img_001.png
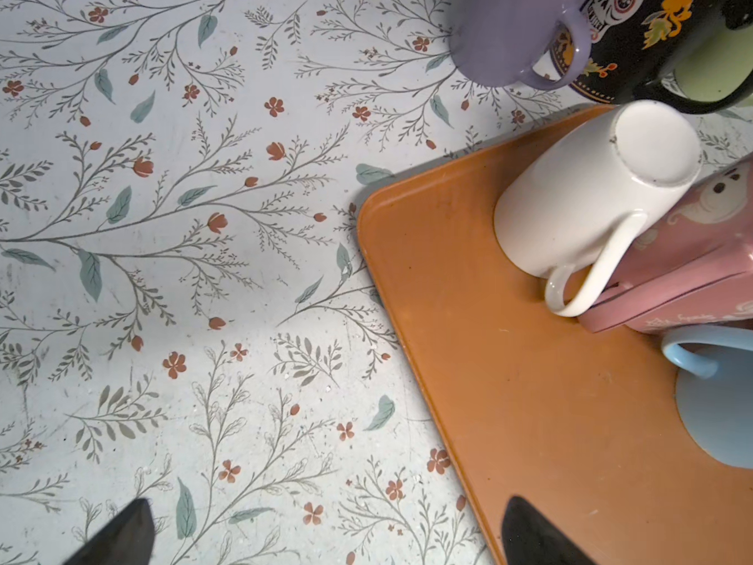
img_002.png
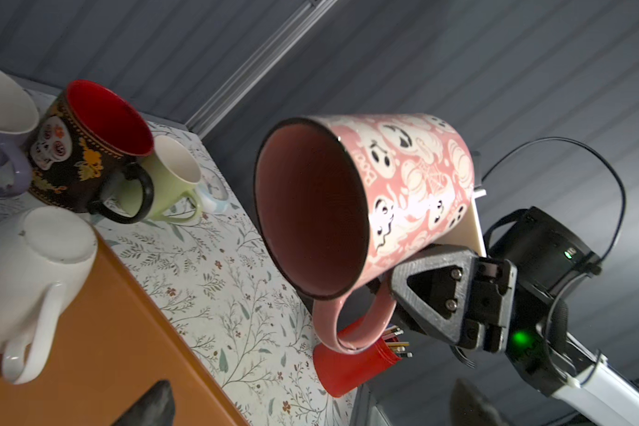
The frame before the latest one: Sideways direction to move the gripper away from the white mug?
Left
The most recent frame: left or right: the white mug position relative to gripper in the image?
Left
